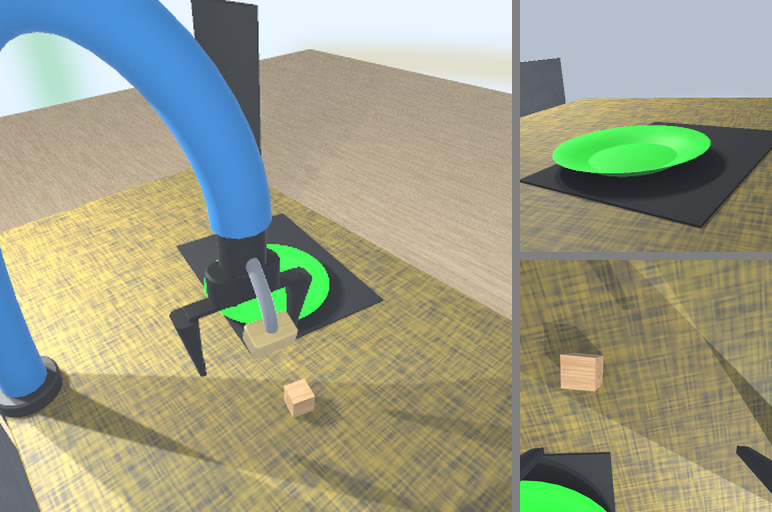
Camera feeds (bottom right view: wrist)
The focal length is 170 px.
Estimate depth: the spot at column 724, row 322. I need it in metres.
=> Approx. 0.170 metres
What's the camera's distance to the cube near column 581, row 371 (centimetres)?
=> Approx. 14.9 centimetres
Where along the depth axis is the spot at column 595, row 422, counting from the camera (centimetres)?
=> Approx. 19.4 centimetres
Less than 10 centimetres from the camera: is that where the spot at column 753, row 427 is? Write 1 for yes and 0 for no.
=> 0
